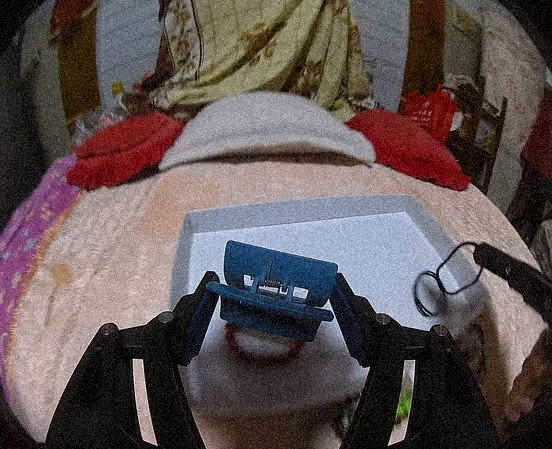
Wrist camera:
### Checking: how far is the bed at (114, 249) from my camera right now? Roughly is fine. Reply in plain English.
The bed at (114, 249) sits 215 mm from the camera.

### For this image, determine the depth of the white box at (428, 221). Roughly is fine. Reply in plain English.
The white box at (428, 221) sits 260 mm from the camera.

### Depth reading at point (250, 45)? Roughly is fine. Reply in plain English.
Looking through the camera, point (250, 45) is about 644 mm away.

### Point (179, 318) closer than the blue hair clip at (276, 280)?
Yep.

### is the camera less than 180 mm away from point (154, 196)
Nope.

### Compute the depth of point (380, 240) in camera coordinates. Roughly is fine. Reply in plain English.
The distance between the lens and point (380, 240) is 256 mm.

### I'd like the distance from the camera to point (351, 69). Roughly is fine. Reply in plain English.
Relative to the camera, point (351, 69) sits at a depth of 746 mm.

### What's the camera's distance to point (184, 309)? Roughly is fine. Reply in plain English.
Looking through the camera, point (184, 309) is about 80 mm away.

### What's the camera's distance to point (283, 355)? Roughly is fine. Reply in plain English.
The distance from the camera to point (283, 355) is 153 mm.

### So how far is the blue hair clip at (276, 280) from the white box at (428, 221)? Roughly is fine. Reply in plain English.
Taking depth into account, the blue hair clip at (276, 280) and the white box at (428, 221) are 282 mm apart.

